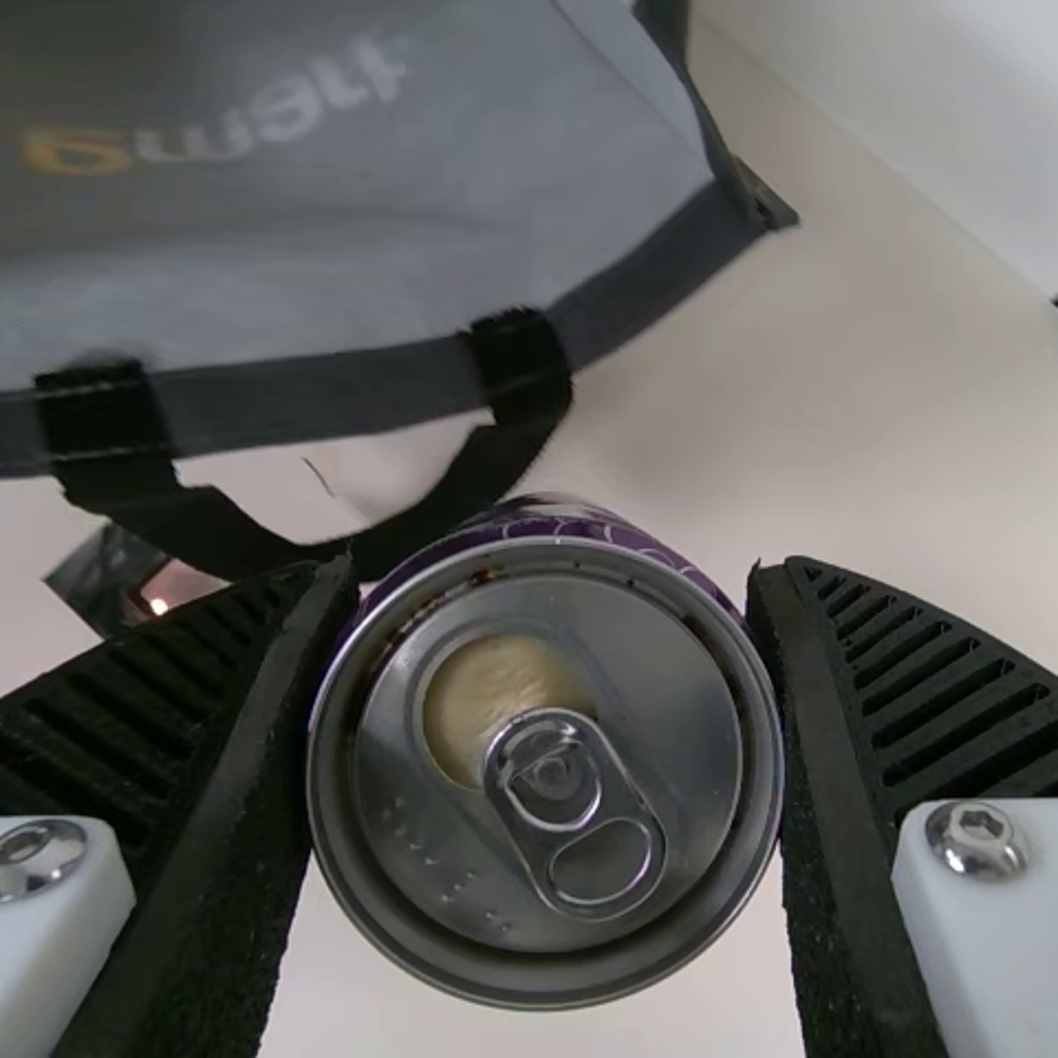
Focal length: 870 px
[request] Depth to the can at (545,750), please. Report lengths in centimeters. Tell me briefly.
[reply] The camera sees the can at (545,750) at a depth of 9.5cm.
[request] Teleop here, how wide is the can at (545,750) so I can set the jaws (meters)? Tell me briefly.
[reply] Side to side, the width of the can at (545,750) is about 0.055m.
